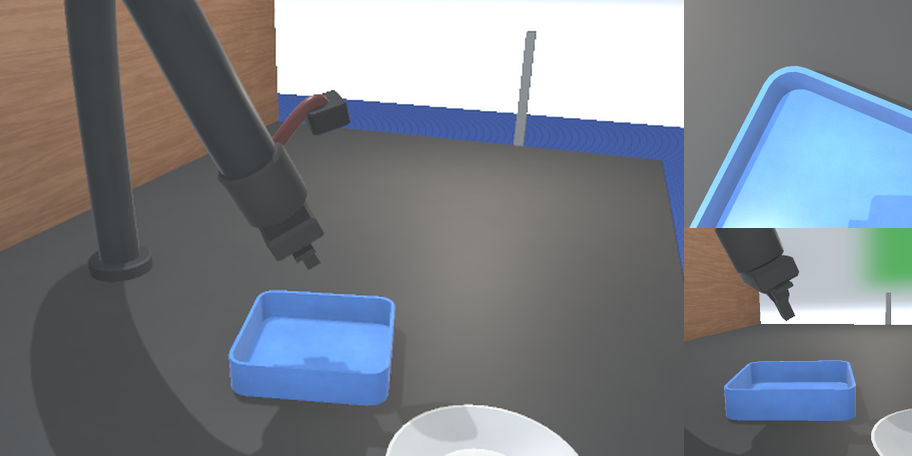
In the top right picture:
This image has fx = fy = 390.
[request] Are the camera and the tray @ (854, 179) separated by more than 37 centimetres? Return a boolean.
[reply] false
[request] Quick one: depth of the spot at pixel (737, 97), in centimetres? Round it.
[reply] 29 centimetres
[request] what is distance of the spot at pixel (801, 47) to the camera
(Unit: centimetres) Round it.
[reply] 30 centimetres
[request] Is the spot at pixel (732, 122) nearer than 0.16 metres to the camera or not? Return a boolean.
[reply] false
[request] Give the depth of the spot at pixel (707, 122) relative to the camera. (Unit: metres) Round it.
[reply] 0.29 metres
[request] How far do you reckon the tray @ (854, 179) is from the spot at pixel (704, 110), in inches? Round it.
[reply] 5 inches
